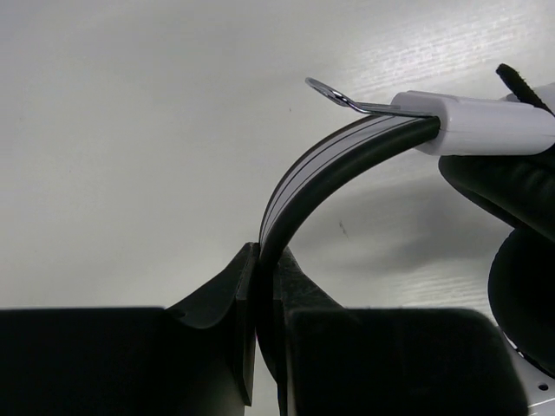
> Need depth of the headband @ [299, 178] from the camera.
about 0.119 m
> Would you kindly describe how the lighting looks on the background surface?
Dim and greyish, with soft, pale reflections.
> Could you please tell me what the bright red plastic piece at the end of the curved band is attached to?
That piece is white, not red; it's on the curved band.
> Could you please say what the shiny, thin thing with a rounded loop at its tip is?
It appears to be a bent piece of metal wire.
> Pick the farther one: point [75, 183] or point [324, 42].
point [75, 183]
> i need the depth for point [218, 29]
about 0.272 m
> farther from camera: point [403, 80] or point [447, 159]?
point [403, 80]
